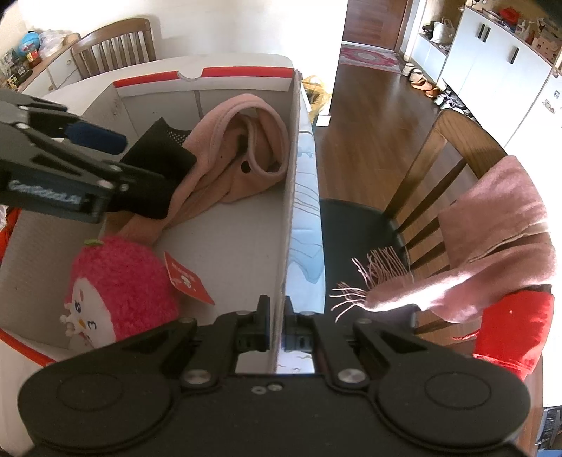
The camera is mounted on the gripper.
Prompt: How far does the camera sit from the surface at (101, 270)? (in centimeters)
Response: 14.5 centimeters, roughly.

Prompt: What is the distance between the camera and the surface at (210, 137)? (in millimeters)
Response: Depth: 206 millimeters.

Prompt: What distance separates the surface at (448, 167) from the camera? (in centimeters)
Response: 134.1 centimeters.

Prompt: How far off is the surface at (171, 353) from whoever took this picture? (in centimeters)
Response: Approximately 6.4 centimeters.

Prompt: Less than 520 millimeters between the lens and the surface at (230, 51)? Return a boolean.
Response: false

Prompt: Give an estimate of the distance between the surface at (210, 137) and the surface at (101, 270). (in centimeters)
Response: I get 13.7 centimeters.

